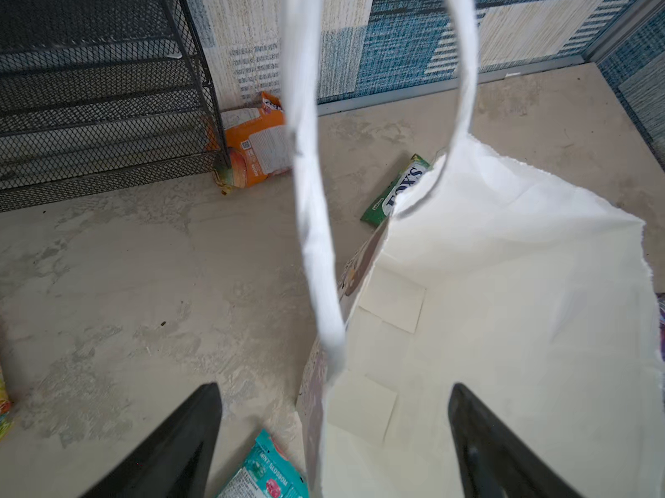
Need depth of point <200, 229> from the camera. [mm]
393 mm
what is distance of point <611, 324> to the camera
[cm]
16.2 cm
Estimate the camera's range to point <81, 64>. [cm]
29.5 cm
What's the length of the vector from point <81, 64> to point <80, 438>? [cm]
39.1 cm
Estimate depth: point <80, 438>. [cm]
31.8 cm
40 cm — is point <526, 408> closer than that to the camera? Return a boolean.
True
